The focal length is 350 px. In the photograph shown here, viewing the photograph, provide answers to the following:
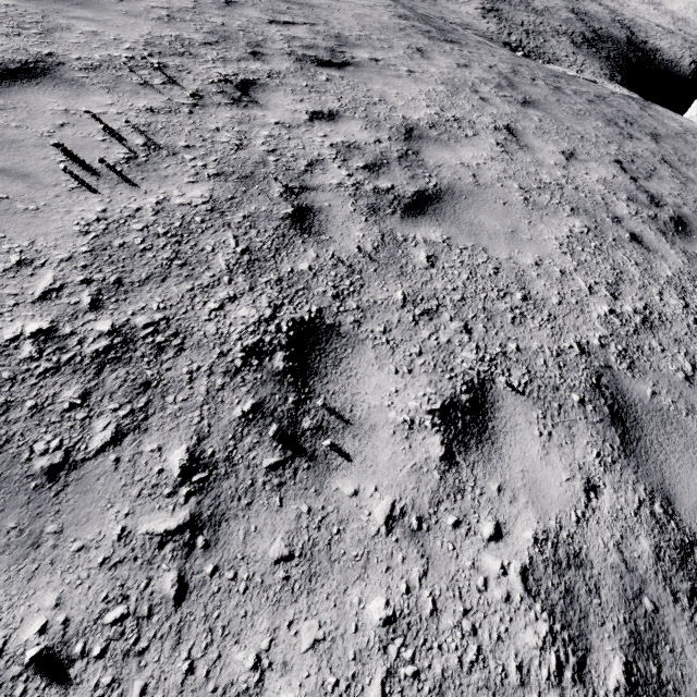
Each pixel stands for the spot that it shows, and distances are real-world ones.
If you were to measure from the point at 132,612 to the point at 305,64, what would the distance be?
22.3 ft

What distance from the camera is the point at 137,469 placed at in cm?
151

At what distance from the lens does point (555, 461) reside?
6.57 ft

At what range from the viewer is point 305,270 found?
8.19 feet

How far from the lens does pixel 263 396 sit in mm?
1846

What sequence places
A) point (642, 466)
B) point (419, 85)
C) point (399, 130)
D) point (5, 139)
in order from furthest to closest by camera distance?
point (419, 85)
point (399, 130)
point (5, 139)
point (642, 466)

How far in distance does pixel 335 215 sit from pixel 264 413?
1.94 meters

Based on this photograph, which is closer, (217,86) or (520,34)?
(217,86)

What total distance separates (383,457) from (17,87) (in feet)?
14.5

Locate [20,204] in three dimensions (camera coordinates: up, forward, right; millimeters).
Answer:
(924, 2232, -2103)

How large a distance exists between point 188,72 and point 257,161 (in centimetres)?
210

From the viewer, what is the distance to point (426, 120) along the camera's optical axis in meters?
5.09

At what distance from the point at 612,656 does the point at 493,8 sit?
100 metres

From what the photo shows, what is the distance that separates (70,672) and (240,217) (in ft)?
8.45

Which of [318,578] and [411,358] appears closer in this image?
[318,578]

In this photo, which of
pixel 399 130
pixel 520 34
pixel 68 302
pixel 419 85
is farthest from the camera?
pixel 520 34

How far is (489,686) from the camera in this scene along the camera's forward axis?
133 cm

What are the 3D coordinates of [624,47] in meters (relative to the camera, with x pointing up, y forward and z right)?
(67.88, 78.56, 62.24)

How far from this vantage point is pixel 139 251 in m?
2.24

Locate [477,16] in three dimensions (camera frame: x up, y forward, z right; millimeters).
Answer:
(59294, 62312, 23075)

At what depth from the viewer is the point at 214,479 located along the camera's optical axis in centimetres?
155

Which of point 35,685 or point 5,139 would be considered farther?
point 5,139

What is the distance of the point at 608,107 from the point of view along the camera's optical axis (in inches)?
372
